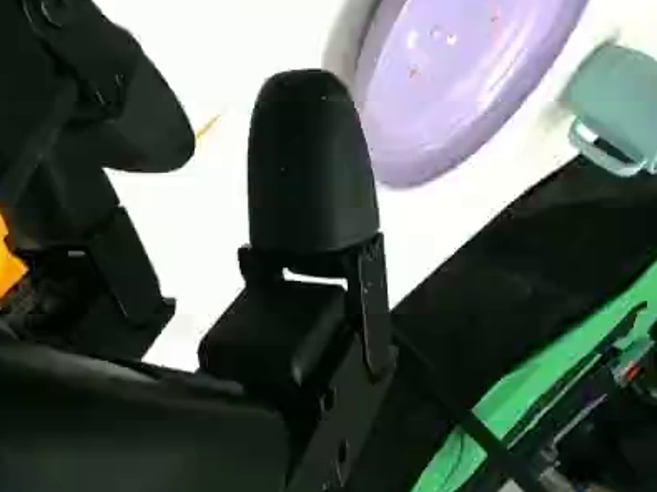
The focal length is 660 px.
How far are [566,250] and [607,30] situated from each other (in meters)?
0.479

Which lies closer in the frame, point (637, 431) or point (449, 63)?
point (449, 63)

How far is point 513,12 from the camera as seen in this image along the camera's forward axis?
0.400 meters

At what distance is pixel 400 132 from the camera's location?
1.290 ft

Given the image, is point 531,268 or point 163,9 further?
point 531,268

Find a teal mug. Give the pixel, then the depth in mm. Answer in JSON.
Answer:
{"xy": [634, 103], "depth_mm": 522}

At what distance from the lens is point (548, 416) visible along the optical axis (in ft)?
4.307

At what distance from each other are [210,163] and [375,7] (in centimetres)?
10.8

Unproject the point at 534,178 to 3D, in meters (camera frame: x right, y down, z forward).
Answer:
(0.202, -0.066, 0.652)

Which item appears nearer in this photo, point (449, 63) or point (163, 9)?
point (163, 9)

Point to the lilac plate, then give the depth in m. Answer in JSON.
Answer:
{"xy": [484, 12], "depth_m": 0.381}

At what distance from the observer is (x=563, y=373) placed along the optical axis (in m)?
1.035

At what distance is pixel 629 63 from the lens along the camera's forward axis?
1.749 ft

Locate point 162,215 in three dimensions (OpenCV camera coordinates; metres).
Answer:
(-0.078, -0.014, 0.303)

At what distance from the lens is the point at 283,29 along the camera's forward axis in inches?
11.04

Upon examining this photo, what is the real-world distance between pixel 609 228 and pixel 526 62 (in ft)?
2.021

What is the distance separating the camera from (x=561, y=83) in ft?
1.766

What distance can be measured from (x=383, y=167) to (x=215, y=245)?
11.0 centimetres

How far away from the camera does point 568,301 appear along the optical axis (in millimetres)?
926
